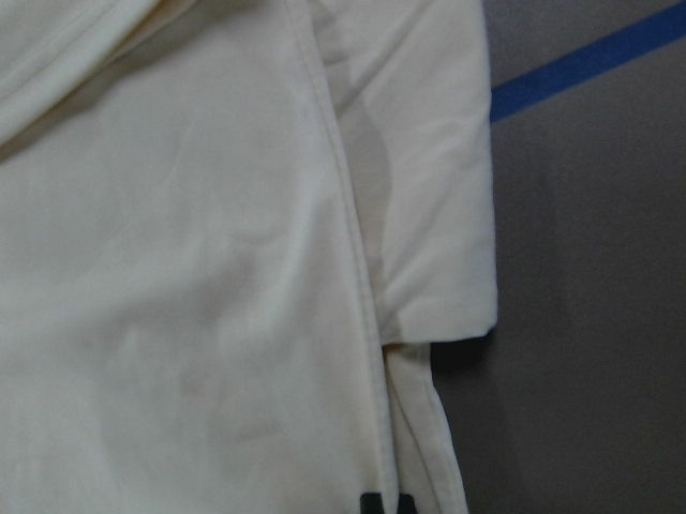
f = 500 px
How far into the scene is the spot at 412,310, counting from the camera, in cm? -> 15.1cm
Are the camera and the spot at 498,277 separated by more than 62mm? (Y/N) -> Y
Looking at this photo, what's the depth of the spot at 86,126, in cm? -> 17.7cm
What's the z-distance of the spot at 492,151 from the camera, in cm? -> 15.4cm
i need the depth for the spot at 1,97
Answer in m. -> 0.184m
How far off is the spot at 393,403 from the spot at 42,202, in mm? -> 144mm
